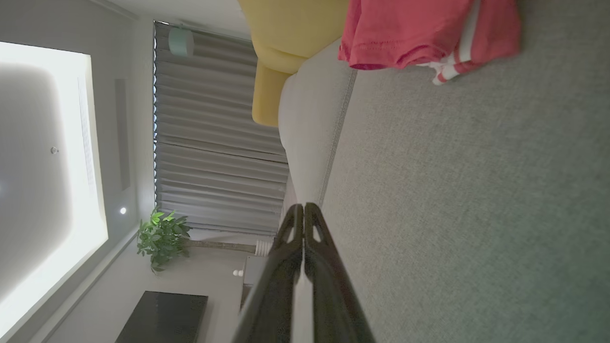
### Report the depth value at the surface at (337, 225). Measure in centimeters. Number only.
32

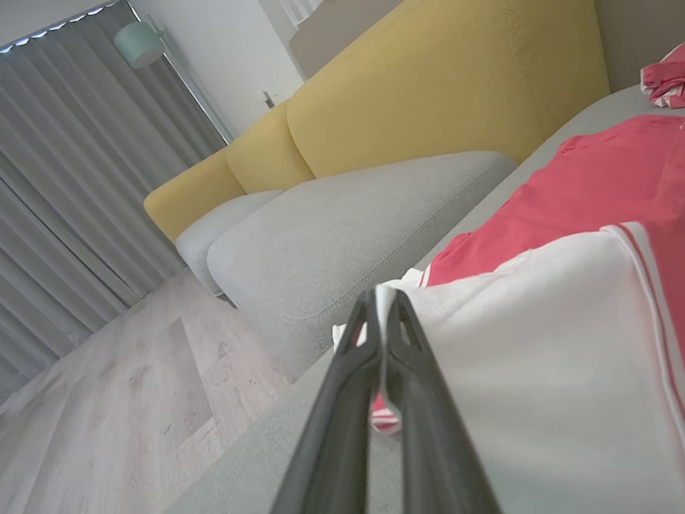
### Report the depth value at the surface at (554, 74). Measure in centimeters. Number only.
63

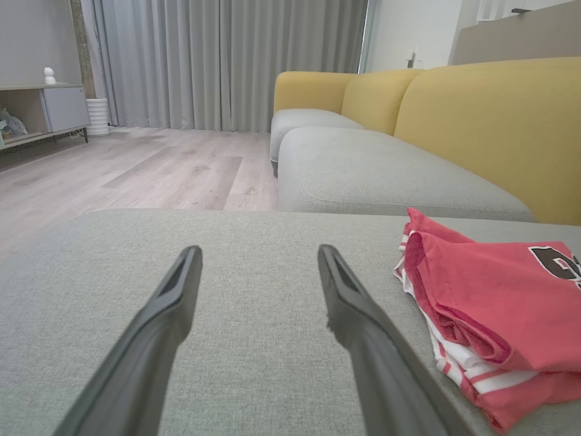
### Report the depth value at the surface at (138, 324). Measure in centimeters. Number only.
7

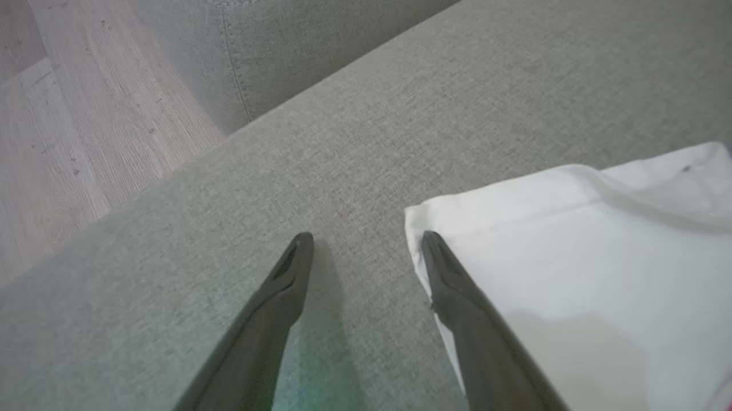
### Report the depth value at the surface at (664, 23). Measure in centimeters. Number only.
14

